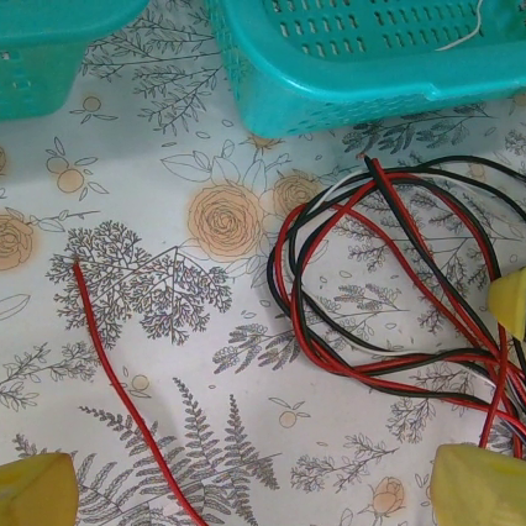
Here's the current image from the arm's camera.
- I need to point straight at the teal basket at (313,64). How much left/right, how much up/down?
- right: 19 mm / up: 72 mm
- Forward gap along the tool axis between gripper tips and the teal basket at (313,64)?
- 98 mm
